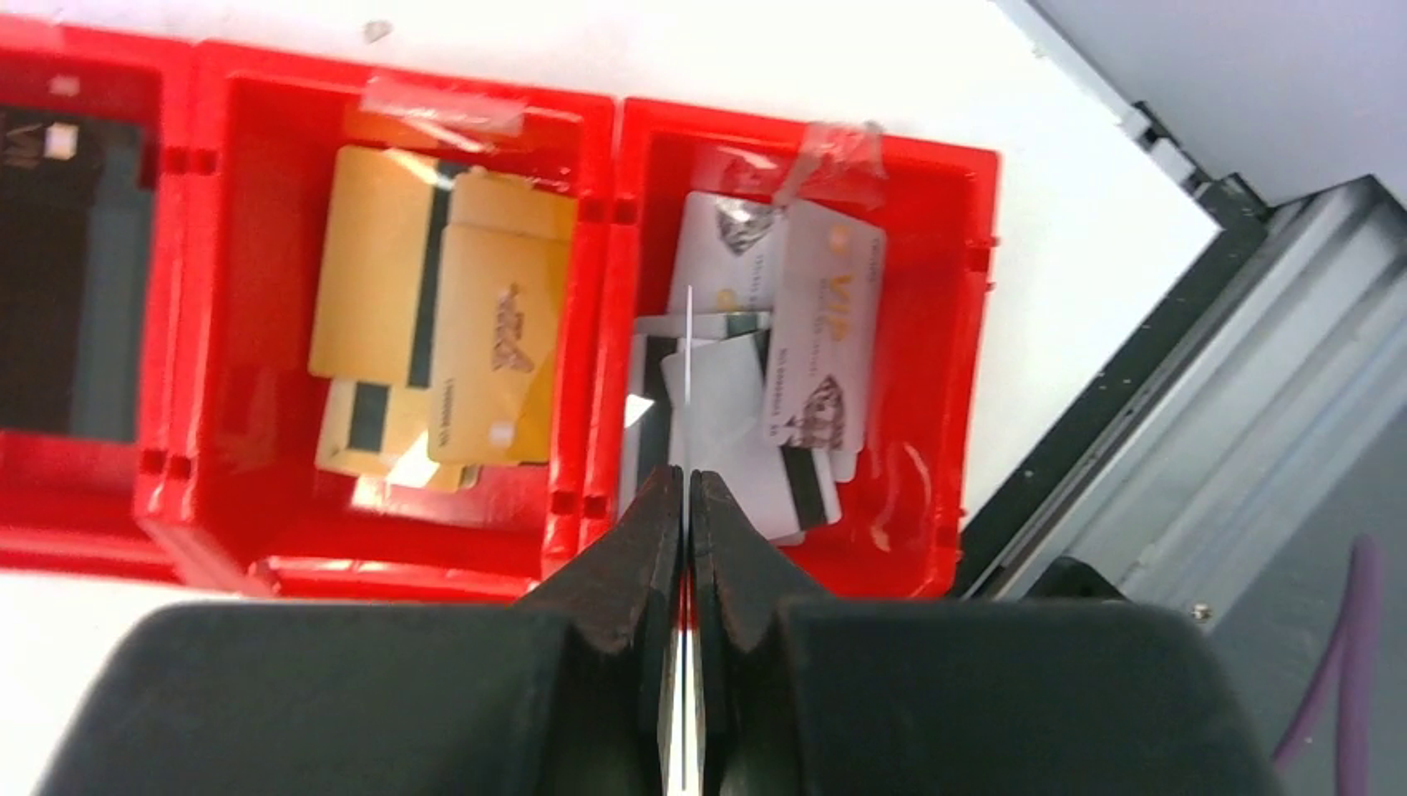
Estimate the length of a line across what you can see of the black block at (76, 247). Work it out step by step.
Actual size: about 11.5 cm
Edge pixels: (76, 118), (76, 435)
Apparent size = 435 - 118 = 317 px
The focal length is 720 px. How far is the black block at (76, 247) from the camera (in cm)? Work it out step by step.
Distance = focal length * actual size / apparent size = 720 * 11.5 / 317 = 26.1 cm
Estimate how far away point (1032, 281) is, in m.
0.31
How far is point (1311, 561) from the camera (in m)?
0.33
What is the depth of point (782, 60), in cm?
29.5
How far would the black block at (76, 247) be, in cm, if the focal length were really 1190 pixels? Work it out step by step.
Distance = focal length * actual size / apparent size = 1190 * 11.5 / 317 = 43.2 cm
